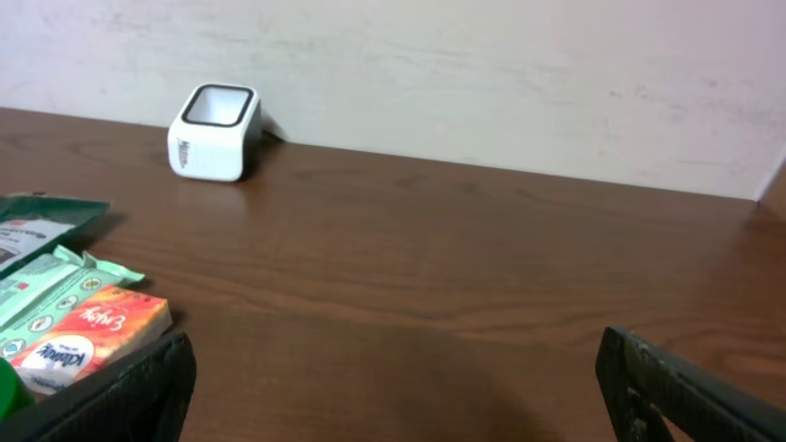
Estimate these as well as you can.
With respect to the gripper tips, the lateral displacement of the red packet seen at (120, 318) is 18 centimetres to the left.
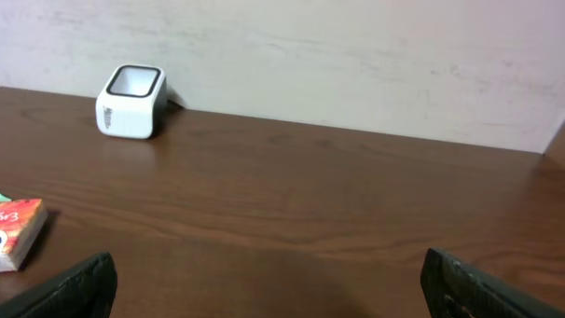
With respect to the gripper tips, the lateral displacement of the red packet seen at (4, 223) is 23 centimetres to the left.
